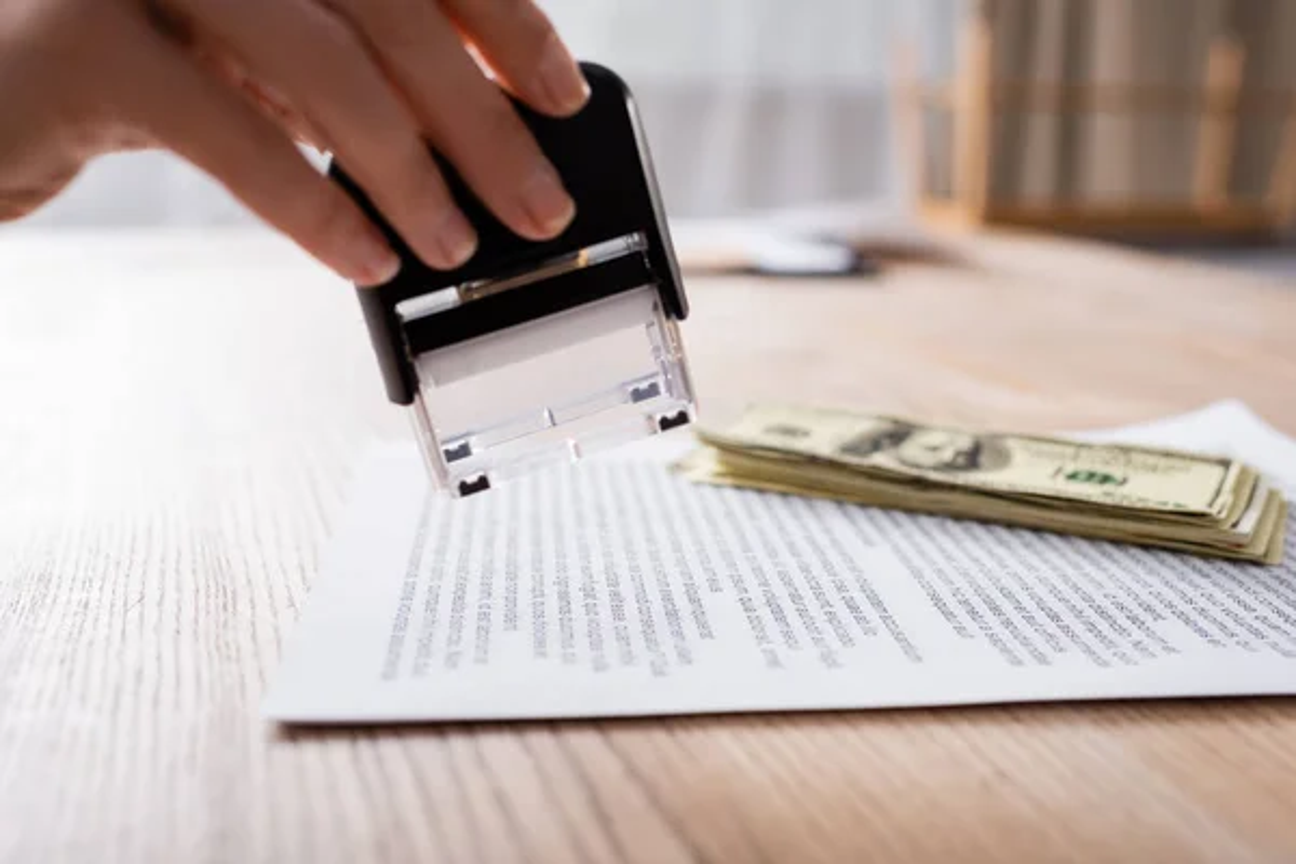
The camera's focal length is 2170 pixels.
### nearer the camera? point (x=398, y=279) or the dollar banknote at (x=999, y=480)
point (x=398, y=279)

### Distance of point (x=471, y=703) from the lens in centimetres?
41 cm

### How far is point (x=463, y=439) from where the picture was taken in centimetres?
47 cm

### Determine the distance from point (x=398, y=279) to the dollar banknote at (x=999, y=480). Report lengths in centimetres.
18 cm

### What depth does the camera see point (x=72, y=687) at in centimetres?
42 cm

